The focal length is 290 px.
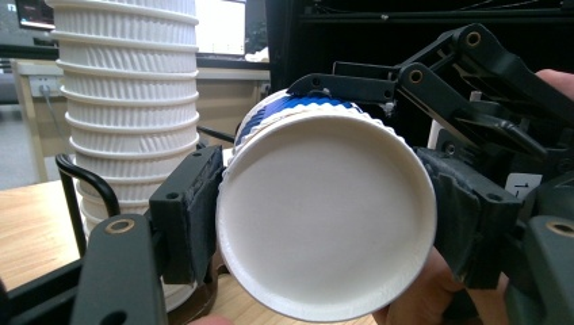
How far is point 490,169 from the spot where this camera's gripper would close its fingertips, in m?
0.07

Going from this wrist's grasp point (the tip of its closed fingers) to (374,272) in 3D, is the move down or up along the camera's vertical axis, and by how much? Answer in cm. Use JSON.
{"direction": "down", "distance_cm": 3.0}

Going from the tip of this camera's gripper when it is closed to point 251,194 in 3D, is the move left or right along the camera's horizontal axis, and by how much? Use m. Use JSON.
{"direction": "left", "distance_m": 0.020}

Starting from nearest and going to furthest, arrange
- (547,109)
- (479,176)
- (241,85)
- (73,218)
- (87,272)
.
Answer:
(87,272) → (479,176) → (547,109) → (73,218) → (241,85)

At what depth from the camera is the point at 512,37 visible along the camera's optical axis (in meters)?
0.89

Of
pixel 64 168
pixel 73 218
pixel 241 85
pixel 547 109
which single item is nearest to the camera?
pixel 547 109

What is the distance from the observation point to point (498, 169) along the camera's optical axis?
11.9 centimetres

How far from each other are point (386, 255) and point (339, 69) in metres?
0.07

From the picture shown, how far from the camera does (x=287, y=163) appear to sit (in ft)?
0.27

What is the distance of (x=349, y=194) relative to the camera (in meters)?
0.08

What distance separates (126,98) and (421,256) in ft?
0.52

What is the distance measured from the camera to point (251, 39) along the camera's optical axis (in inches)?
85.95

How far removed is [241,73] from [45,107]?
99.0 cm

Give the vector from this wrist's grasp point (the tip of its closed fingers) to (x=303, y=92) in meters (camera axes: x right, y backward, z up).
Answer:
(-0.003, -0.008, 0.030)

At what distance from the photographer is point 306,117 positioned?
7.7cm

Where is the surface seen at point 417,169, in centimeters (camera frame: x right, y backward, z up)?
(3.5, -7.9, -0.2)

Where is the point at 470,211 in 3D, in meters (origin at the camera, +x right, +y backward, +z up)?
(0.046, -0.073, -0.012)

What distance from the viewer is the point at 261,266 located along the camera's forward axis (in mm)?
85

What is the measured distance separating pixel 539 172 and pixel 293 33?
55.96 inches

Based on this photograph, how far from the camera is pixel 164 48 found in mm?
159

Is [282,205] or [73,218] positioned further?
[73,218]

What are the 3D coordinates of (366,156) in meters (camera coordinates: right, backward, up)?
(0.022, -0.081, 0.002)

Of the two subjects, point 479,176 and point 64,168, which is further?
point 64,168

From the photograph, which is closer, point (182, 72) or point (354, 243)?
point (354, 243)

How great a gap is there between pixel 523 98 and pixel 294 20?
1.40 m

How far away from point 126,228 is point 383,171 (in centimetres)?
6.7

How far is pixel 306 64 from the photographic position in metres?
1.44
